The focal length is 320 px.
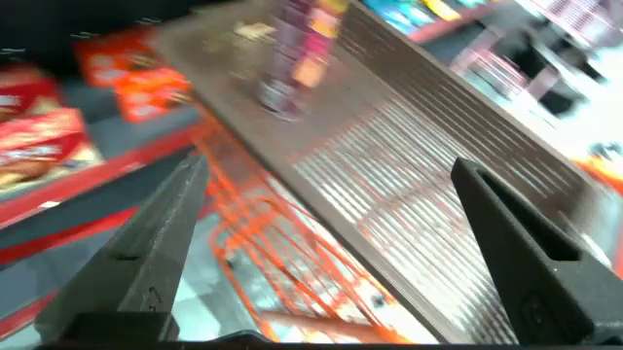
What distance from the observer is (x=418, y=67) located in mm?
516

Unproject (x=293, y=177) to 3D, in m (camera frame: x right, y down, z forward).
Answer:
(-0.016, 0.004, 0.351)

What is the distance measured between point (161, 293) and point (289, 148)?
0.377 meters

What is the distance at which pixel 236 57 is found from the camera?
49.5 cm

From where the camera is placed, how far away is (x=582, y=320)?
0.211 feet

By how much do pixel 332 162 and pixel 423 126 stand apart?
18.5 cm

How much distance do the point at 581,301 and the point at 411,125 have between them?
0.486m

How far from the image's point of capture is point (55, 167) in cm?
63.3

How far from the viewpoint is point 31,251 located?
88.5cm

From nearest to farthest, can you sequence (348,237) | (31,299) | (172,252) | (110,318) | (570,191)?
(110,318), (172,252), (348,237), (570,191), (31,299)

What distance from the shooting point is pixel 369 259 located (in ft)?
1.078

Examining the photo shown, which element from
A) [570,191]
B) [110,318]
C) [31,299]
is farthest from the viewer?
[31,299]

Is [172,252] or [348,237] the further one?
[348,237]

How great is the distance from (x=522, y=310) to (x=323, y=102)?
44.9 centimetres

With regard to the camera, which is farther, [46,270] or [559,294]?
[46,270]

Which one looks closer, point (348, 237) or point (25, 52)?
point (348, 237)

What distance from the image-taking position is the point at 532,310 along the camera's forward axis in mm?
79

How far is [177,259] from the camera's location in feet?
0.306

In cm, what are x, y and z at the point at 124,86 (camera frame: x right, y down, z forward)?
(-38.8, -18.5, 67.5)

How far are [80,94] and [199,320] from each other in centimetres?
72.4

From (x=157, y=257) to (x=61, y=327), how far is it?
0.023 m

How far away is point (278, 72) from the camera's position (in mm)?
411

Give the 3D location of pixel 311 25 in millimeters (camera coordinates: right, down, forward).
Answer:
(3, -166, 360)
